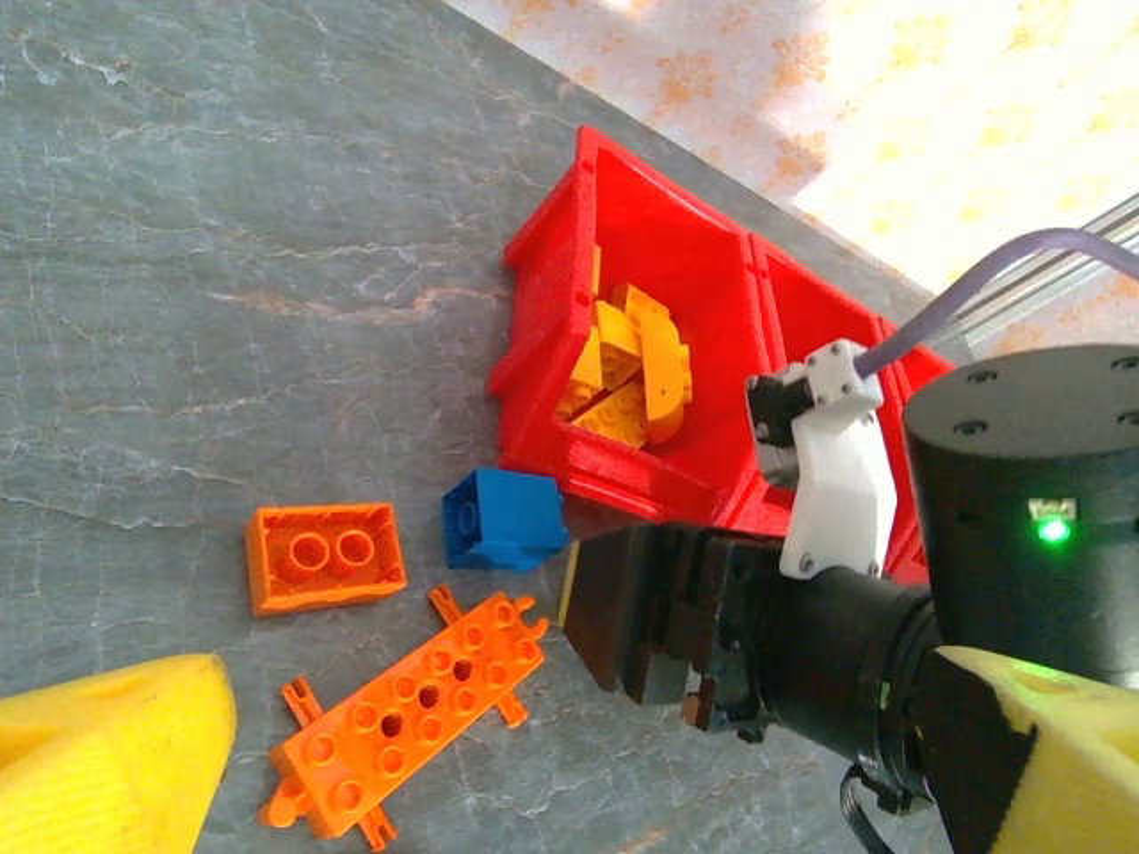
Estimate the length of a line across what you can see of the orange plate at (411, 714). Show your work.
True size ≈ 11.8 cm
Edge pixels: (268, 825), (526, 596)
Size in pixels = sqrt((526 - 268)^2 + (825 - 596)^2) = 345 px
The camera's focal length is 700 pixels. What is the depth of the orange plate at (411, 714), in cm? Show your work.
Distance from the camera = focal length * true size / size in pixels = 700 * 11.8 / 345 = 23.9 cm
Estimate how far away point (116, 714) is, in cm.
7.6
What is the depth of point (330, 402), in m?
0.290
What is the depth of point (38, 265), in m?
0.248
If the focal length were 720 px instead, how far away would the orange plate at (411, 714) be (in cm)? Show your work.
Distance from the camera = focal length * true size / size in pixels = 720 * 11.8 / 345 = 24.6 cm
